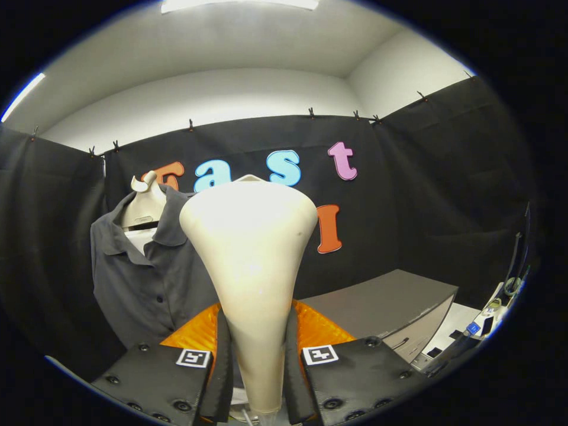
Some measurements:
depth of the dark grey collared shirt at (142, 278) Answer: 32.4 cm.
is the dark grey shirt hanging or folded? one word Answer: hanging
Between the spot at pixel (400, 222) and the dark grey collared shirt at (142, 278), what's the distance? Answer: 153.3 cm.
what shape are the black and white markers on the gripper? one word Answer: square
how much further is the spot at pixel (166, 90) than the spot at pixel (149, 146) from the cam Answer: 15.1 cm.
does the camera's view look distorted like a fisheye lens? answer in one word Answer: yes
